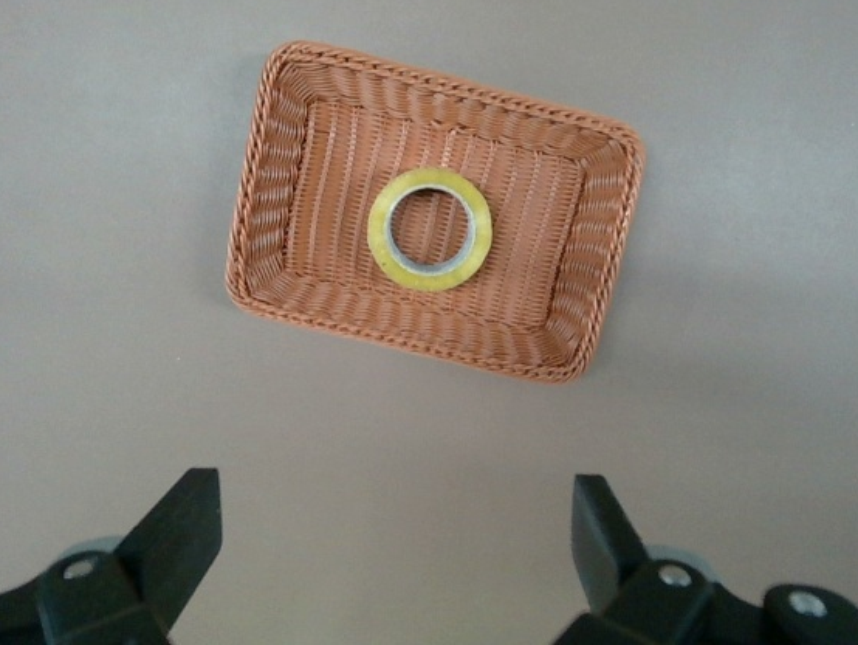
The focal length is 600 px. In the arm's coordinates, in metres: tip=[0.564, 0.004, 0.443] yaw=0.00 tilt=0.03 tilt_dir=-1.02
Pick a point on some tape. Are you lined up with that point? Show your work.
Tape: at (439, 276)
Spot straight below the gripper: (418, 291)
Offset right in the image: about 0.019 m
Offset up in the image: about 0.021 m
Image right, in the arm's axes = (cos(yaw), sin(yaw)) = (cos(0.00), sin(0.00)) = (1.000, 0.000)
Image up, in the arm's axes = (-sin(yaw), cos(yaw)) = (0.000, 1.000)
Move = offset right * image right + offset up * image up = 0.019 * (1.000, 0.000) + 0.021 * (0.000, 1.000) = (0.019, 0.021) m
Goal = tip + move = (0.564, 0.004) + (0.019, 0.021) = (0.583, 0.025) m
Distance to move = sqrt(0.019^2 + 0.021^2) = 0.028 m
Lined up (within 0.02 m)? 0.028 >= 0.02, so no
